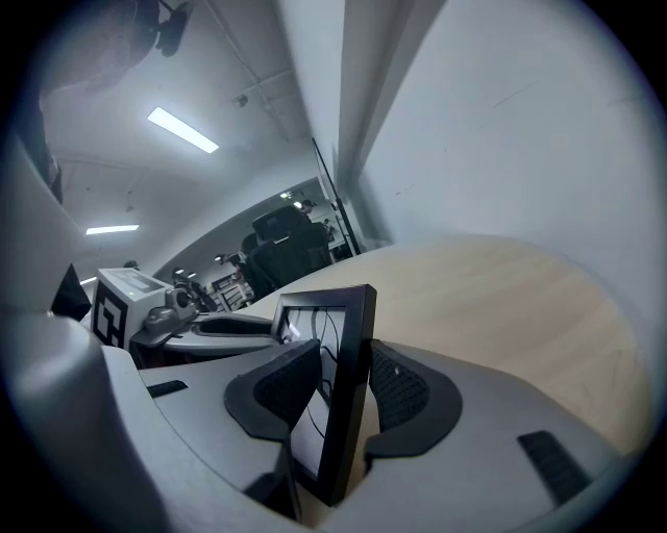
**Looking at this photo, what's the depth of the spot at pixel [238, 351]?
A: 0.06m B: 0.22m C: 0.11m D: 0.42m**
C

**Estimate the distance from the camera to the spot at pixel [452, 352].
A: 0.27m B: 0.13m**
B

**What depth does the camera see the spot at pixel [214, 219] at?
A: 0.82m B: 3.13m C: 1.60m D: 0.42m**
B

**Assess if the spot at pixel [289, 321] is at a larger distance from the camera than the spot at pixel [319, 214].
A: No B: Yes**
A

**Which lies at the greater depth: the spot at pixel [344, 159] or the spot at pixel [365, 259]?
A: the spot at pixel [365, 259] B: the spot at pixel [344, 159]**
B

**Judging from the image, how far is the spot at pixel [289, 321] from the spot at pixel [238, 351]?
A: 0.05m B: 0.10m**
A

